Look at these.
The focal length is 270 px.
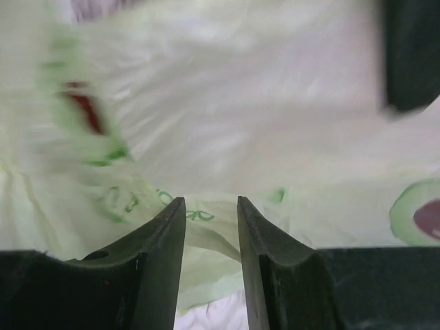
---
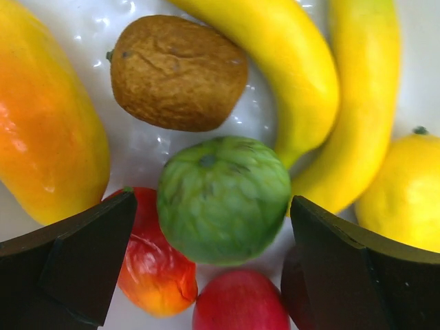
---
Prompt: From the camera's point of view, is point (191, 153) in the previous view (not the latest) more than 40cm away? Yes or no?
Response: No.

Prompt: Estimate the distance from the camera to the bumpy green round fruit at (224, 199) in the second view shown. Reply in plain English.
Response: That's 11.8cm.

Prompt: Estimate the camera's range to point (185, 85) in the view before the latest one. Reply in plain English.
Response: Point (185, 85) in the view before the latest one sits about 24.4cm away.

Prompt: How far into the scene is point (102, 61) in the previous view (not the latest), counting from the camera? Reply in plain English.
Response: That's 24.0cm.

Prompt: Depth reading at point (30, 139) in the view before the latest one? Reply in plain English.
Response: 23.7cm, roughly.

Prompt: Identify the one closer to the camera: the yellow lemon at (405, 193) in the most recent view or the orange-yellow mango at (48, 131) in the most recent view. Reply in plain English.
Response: The nearer one is the orange-yellow mango.

